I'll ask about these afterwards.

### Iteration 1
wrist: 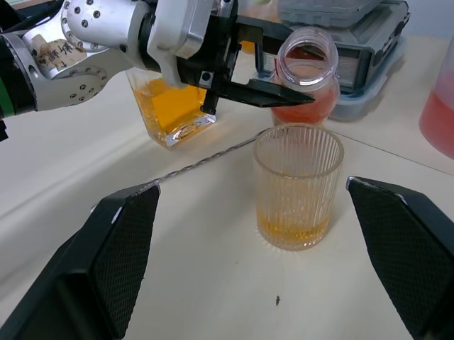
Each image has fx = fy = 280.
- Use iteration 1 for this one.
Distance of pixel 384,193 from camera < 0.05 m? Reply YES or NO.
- NO
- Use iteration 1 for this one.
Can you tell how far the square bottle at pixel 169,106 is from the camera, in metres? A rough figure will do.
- 0.35 m from the camera.

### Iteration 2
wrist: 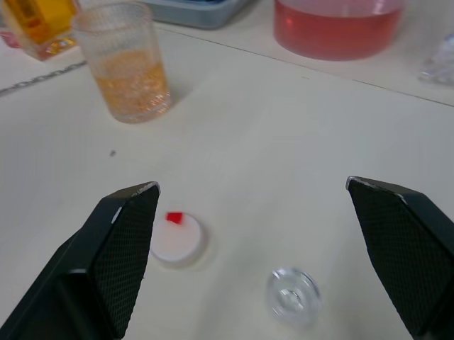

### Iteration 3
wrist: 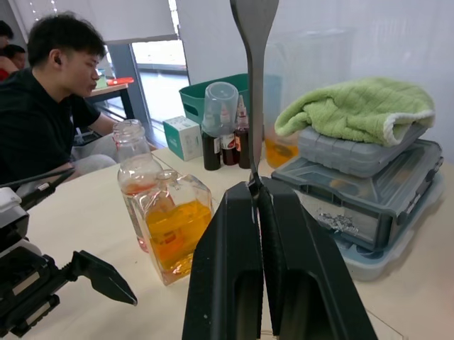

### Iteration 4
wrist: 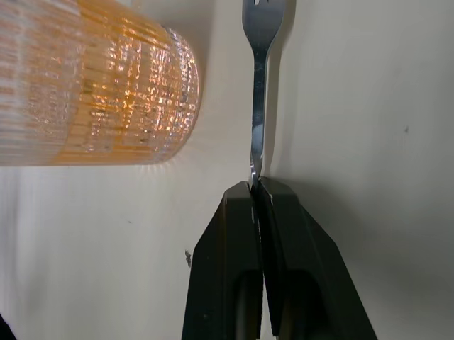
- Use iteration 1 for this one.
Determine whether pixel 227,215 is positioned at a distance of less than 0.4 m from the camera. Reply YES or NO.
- YES
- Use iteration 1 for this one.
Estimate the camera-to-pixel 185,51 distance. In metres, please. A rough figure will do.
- That's 0.19 m.
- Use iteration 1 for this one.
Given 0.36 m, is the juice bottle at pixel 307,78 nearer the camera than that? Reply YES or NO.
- YES
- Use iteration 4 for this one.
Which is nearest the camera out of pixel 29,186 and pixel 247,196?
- Pixel 247,196, it seems.
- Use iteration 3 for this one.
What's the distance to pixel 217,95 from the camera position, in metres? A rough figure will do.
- That's 0.55 m.
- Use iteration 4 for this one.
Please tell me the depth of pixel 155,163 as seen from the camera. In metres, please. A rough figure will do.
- Somewhere near 0.14 m.
